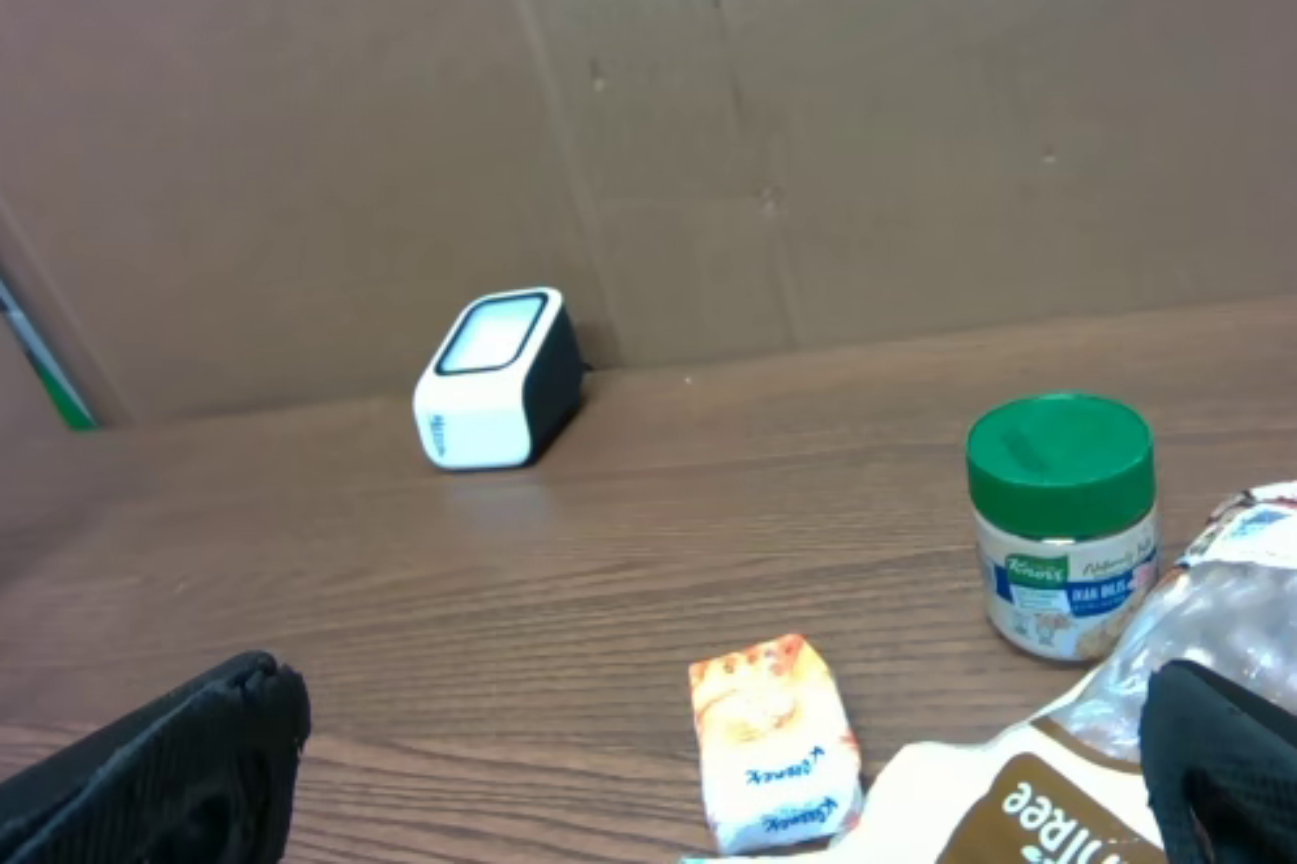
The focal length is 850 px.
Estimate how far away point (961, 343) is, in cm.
60.1
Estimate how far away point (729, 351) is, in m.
0.673
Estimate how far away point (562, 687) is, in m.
0.377
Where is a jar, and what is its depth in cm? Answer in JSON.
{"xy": [1063, 484], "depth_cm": 28.9}
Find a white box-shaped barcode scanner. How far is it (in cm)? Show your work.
Position in the image: (499, 390)
Endpoints: (417, 394), (584, 366)
Span in pixels = sqrt((584 - 417)^2 + (394 - 366)^2) = 169 px
Actual span: about 12.2 cm
Depth = focal length * actual span / span in pixels = 850 * 12.2 / 169 = 61.4 cm
